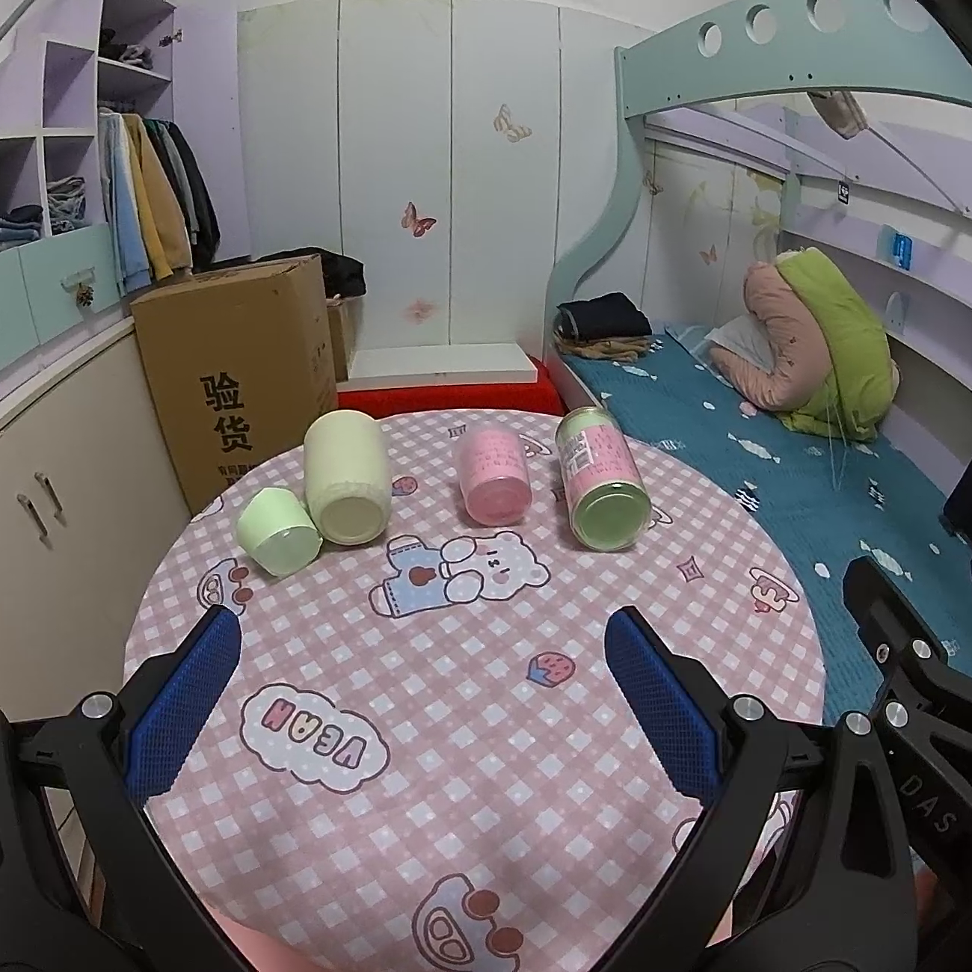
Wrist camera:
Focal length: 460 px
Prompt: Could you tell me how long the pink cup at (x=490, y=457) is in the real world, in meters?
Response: 0.090 metres.

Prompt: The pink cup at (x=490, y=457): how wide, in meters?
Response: 0.057 metres.

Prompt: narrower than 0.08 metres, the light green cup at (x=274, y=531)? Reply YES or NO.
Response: YES.

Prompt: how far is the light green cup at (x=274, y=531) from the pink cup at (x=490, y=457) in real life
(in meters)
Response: 0.183 metres.

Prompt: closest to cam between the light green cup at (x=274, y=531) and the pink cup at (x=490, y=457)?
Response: The light green cup.

